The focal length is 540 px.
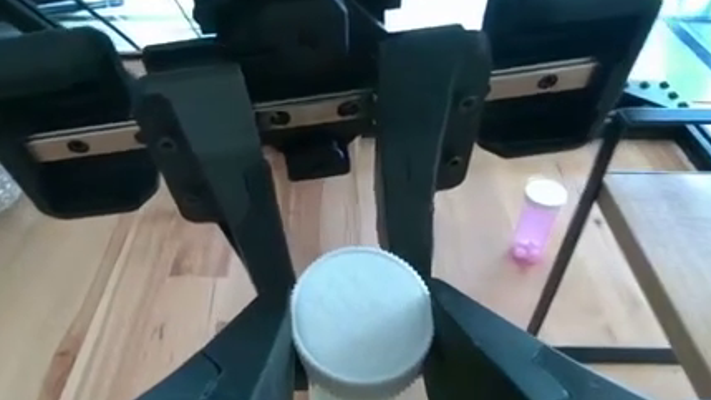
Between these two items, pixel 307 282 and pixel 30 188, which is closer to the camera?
pixel 307 282

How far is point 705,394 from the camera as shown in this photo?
0.605 ft

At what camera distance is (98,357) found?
1.095ft

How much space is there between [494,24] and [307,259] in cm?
27.8

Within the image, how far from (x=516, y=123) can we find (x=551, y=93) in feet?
0.046

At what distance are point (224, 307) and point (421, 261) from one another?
268mm

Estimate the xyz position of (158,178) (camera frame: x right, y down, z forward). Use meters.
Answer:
(-0.064, -0.007, 0.169)

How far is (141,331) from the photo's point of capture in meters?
0.351

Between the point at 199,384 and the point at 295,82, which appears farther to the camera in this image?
the point at 295,82

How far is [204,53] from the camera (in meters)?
0.142

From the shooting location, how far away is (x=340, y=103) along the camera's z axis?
0.499 ft

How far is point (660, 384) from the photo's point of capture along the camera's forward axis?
1.119 ft

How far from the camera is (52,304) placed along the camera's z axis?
36.3 cm

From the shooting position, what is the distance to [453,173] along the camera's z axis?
0.169 metres

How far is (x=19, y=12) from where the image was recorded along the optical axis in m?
0.435

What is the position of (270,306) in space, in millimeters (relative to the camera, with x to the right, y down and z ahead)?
(-15, 18, 90)

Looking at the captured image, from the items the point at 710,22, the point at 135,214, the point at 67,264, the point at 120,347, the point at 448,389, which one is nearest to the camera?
the point at 448,389

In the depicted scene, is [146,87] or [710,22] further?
[710,22]

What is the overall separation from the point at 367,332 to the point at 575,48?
4.66 inches

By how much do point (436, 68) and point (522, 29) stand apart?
32 mm

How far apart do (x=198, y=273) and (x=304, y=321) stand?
0.320 m

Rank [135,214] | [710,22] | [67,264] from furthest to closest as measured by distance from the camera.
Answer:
[710,22]
[135,214]
[67,264]

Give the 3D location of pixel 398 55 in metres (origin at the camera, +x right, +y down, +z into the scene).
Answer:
(0.011, -0.038, 0.145)
